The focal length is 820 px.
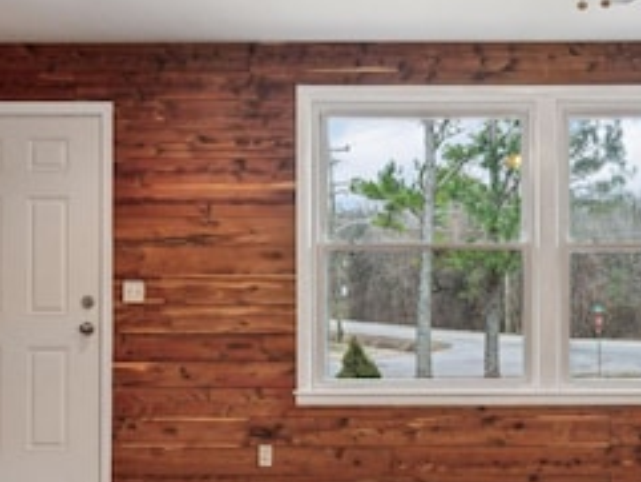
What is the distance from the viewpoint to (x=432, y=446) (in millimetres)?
4162

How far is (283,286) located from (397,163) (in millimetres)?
886

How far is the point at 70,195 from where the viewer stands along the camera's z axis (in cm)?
453

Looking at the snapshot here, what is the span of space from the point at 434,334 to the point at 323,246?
753 millimetres

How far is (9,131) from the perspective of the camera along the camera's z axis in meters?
4.60

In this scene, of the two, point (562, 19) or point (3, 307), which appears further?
point (3, 307)

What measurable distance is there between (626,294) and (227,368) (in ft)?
7.00

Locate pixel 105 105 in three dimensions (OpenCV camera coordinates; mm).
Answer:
(-1082, -694, 4517)

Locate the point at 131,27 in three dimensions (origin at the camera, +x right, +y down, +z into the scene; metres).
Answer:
(-0.89, -1.03, 4.24)

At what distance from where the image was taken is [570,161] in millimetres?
4207

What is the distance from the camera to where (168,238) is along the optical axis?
4.45 metres

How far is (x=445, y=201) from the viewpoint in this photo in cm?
433

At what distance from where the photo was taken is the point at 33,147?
458 cm

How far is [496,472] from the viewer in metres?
4.10

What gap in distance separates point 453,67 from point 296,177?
100 cm

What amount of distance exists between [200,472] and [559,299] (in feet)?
6.81

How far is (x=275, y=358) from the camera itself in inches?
170

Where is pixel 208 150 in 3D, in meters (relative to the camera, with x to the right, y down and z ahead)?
(-0.55, -0.46, 4.45)

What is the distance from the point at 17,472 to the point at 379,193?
239cm
